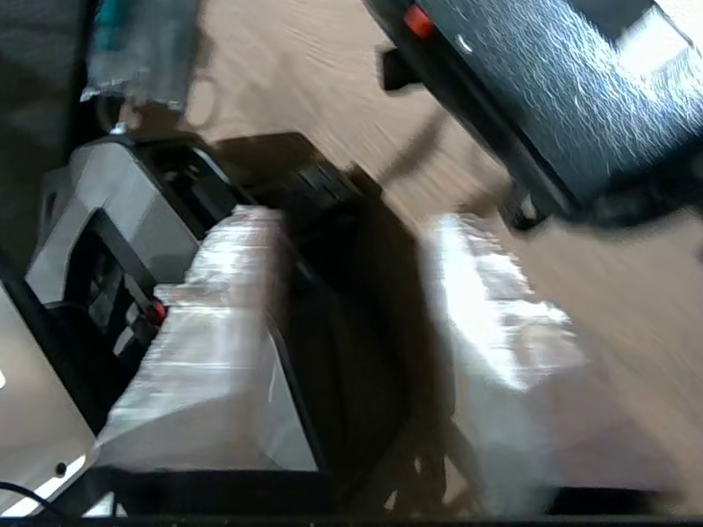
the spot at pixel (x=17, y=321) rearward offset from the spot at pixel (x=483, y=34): 8.6 centimetres
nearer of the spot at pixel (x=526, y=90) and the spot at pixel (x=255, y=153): the spot at pixel (x=526, y=90)
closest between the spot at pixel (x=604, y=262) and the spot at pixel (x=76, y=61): the spot at pixel (x=604, y=262)
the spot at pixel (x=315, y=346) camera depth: 43.2 centimetres
